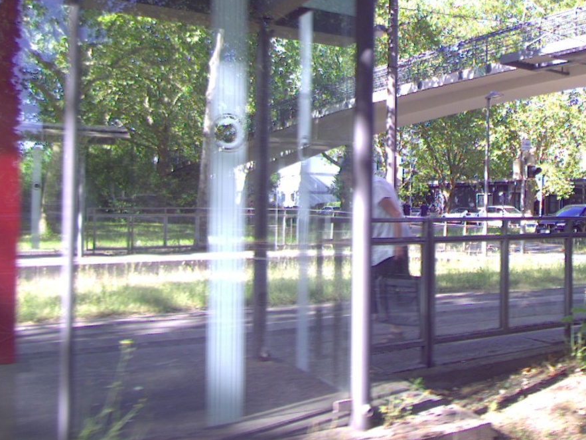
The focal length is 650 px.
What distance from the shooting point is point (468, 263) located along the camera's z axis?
44.7ft

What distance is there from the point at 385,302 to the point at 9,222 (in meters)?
2.81

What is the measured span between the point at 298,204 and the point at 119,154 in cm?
4489

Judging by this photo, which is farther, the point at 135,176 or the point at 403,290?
the point at 135,176

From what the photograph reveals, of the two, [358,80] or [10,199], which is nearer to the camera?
[10,199]

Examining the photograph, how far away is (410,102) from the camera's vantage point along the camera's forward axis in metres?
25.1

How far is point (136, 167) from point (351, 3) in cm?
3574

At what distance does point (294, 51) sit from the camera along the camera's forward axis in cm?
394

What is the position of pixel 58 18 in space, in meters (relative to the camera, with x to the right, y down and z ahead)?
(-0.91, -0.77, 2.69)

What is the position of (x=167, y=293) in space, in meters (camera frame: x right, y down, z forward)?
(-1.65, 0.94, 9.10)

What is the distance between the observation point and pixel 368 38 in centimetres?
328

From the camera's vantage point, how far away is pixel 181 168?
153ft

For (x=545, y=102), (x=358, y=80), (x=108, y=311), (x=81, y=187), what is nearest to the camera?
(x=81, y=187)

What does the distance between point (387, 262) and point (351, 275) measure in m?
1.94

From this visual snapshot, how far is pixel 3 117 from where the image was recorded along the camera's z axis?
9.16 feet

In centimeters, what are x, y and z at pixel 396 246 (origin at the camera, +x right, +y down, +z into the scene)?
(82, 20, 505)

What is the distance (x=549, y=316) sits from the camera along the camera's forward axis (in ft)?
17.4

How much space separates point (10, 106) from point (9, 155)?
0.26 meters

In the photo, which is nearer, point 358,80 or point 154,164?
point 358,80

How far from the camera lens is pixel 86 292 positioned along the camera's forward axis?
8.99 meters

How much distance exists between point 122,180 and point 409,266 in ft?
113

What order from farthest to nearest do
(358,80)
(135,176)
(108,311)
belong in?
1. (135,176)
2. (108,311)
3. (358,80)

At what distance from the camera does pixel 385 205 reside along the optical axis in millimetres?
5068
